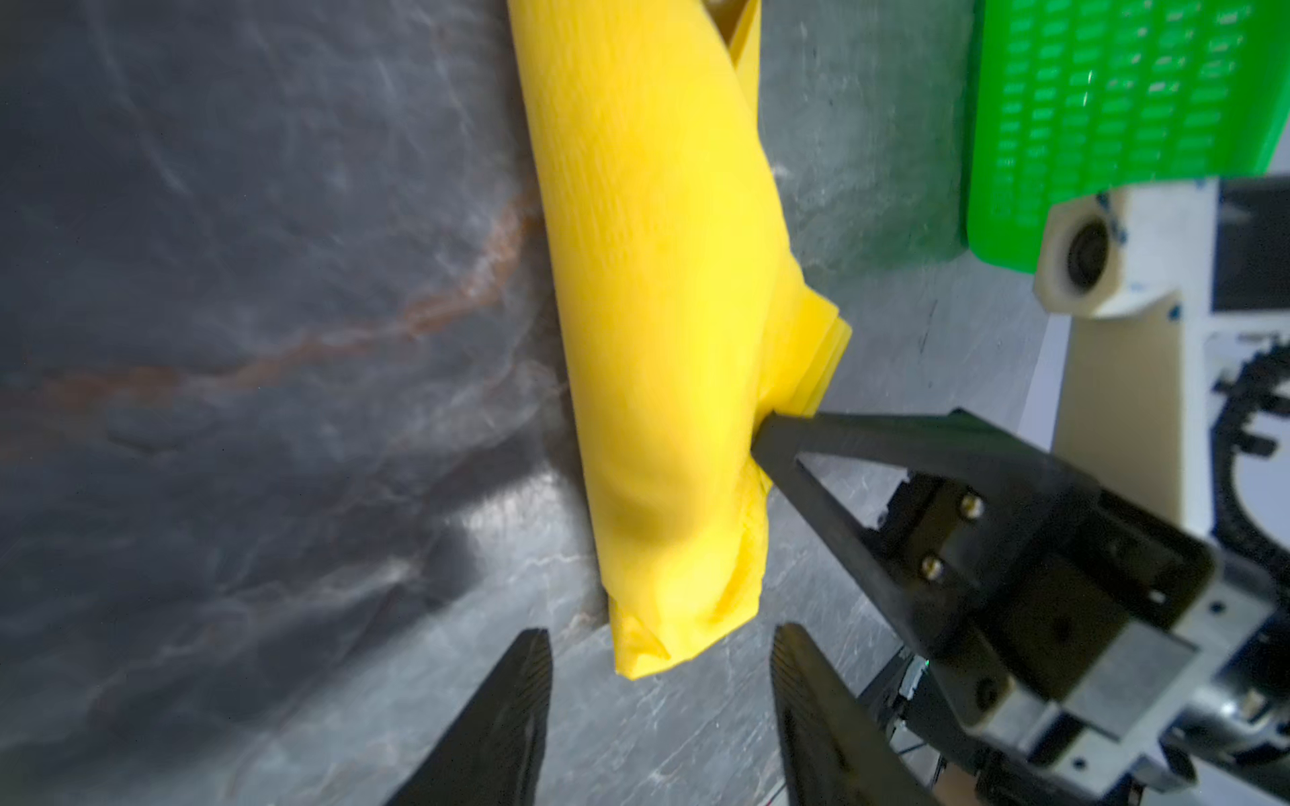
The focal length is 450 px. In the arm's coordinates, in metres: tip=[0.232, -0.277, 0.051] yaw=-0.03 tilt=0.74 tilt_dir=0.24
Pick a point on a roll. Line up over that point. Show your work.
Roll: at (663, 314)
Spot straight below the gripper: (556, 569)
Error right in the image ≈ 0.014 m
Error up in the image ≈ 0.063 m
Image right, in the arm's axes = (cos(yaw), sin(yaw)) = (cos(-0.03), sin(-0.03)) = (1.000, -0.030)
Image up, in the arm's axes = (-sin(yaw), cos(yaw)) = (0.030, 1.000)
Move = error right × image right + error up × image up = 0.014 × (1.000, -0.030) + 0.063 × (0.030, 1.000) = (0.016, 0.063) m
New position = tip + move = (0.232, -0.277) + (0.016, 0.063) = (0.248, -0.214) m
Length of the move = √(0.016² + 0.063²) = 0.065 m
Already lined up (within 0.02 m)? 0.065 ≥ 0.02, so no
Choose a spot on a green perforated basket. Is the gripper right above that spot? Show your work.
Green perforated basket: at (1116, 105)
Spot straight below the gripper: (556, 569)
Error right in the image ≈ 0.216 m
Error up in the image ≈ 0.127 m
Image right, in the arm's axes = (cos(yaw), sin(yaw)) = (cos(-0.03), sin(-0.03)) = (1.000, -0.030)
Image up, in the arm's axes = (-sin(yaw), cos(yaw)) = (0.030, 1.000)
Move = error right × image right + error up × image up = 0.216 × (1.000, -0.030) + 0.127 × (0.030, 1.000) = (0.220, 0.121) m
New position = tip + move = (0.232, -0.277) + (0.220, 0.121) = (0.452, -0.156) m
Length of the move = √(0.220² + 0.121²) = 0.251 m
Lined up (within 0.02 m)? 0.251 ≥ 0.02, so no
